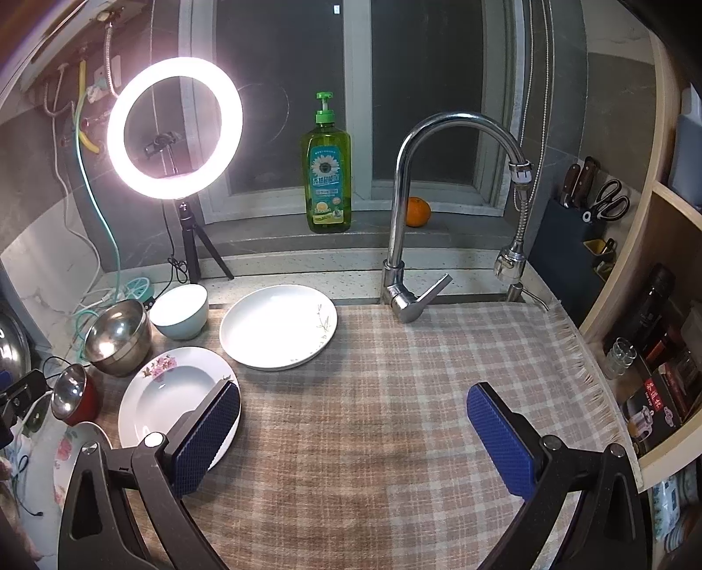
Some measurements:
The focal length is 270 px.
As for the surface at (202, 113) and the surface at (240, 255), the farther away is the surface at (240, 255).
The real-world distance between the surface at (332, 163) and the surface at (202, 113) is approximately 293 millimetres.
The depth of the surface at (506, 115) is 467 millimetres.
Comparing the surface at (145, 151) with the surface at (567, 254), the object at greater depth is the surface at (567, 254).
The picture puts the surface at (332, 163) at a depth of 438 millimetres.
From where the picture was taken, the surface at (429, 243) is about 559 millimetres away.
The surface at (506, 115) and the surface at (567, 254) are 371 millimetres apart.
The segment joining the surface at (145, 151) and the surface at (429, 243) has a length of 627 millimetres.
